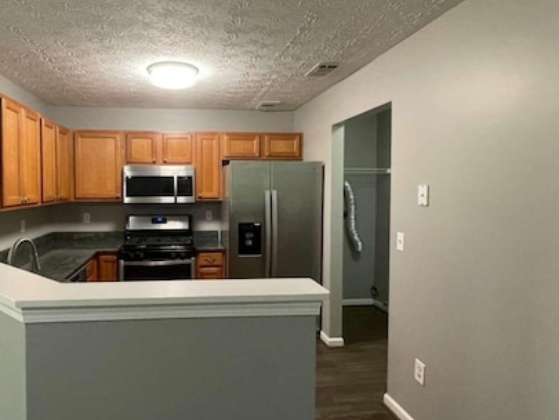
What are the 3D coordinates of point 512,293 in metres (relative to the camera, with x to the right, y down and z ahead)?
(1.00, 0.37, 1.80)

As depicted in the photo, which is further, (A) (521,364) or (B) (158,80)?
(B) (158,80)

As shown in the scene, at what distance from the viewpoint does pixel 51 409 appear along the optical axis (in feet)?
3.23

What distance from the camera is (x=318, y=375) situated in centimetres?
310

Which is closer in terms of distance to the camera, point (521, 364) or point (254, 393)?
point (254, 393)

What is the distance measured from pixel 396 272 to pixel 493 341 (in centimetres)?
78

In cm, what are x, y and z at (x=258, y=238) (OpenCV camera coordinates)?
(-26, 29, 372)

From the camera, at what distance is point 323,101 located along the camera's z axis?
3.70 m

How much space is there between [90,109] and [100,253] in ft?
5.71

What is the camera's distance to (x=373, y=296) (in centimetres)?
509

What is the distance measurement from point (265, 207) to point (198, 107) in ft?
5.04

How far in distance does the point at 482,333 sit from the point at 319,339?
7.05ft

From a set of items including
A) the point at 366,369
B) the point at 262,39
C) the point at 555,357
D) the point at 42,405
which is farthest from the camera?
the point at 366,369

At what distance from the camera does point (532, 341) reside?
173cm

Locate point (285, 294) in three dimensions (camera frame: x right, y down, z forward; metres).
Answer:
(0.00, 0.27, 1.14)

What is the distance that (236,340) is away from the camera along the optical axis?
113cm

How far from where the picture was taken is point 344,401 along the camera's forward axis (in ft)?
9.05

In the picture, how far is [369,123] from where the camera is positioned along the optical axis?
4900mm

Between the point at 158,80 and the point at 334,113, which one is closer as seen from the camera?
the point at 158,80

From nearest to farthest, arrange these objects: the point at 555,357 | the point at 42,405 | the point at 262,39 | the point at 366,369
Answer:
the point at 42,405, the point at 555,357, the point at 262,39, the point at 366,369

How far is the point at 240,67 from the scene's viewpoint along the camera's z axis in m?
2.68

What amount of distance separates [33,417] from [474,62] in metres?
2.39

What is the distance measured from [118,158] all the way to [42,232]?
1193mm
